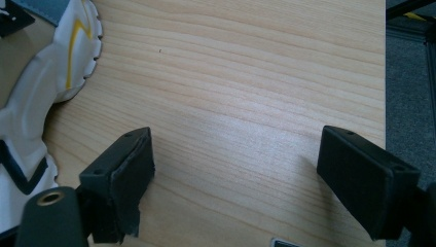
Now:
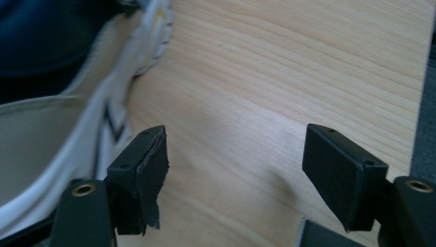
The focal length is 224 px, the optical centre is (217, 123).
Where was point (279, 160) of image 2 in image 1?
[237, 172]
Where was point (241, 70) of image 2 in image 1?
[185, 75]
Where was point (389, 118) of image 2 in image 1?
[355, 101]
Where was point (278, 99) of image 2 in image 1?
[229, 100]
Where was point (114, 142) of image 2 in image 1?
[22, 191]
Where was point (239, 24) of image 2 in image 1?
[179, 24]
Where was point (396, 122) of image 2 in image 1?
[364, 105]
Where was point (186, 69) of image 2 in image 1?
[122, 84]
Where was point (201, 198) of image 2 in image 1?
[147, 237]
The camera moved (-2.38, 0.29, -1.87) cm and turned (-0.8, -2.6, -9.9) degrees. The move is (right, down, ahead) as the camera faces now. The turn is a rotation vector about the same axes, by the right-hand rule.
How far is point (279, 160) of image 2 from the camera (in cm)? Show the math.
Same point in image 1: (237, 172)
Lens distortion: small
Corrected for the turn = (237, 172) rotated by (0.8, 2.6, 9.9) degrees = (239, 173)
Parallax in x = 239 − 279 = -40 px
Pixels from centre = 239 − 217 = 22 px
Depth = (focal length × move right − pixels from centre × move ahead) / parallax = (224 × (-2.38) − 22 × (-1.87)) / (-40) = (-533.12 − (-41.14)) / (-40) = -491.98 / (-40) = 12.3 cm
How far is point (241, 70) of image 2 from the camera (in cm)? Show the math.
Same point in image 1: (185, 75)
Lens distortion: small
Corrected for the turn = (185, 75) rotated by (0.8, 2.6, 9.9) degrees = (204, 68)
Parallax in x = 204 − 241 = -37 px
Pixels from centre = 204 − 217 = -13 px
Depth = (focal length × move right − pixels from centre × move ahead) / parallax = (224 × (-2.38) − (-13) × (-1.87)) / (-37) = (-533.12 − 24.31) / (-37) = -557.43 / (-37) = 15.1 cm
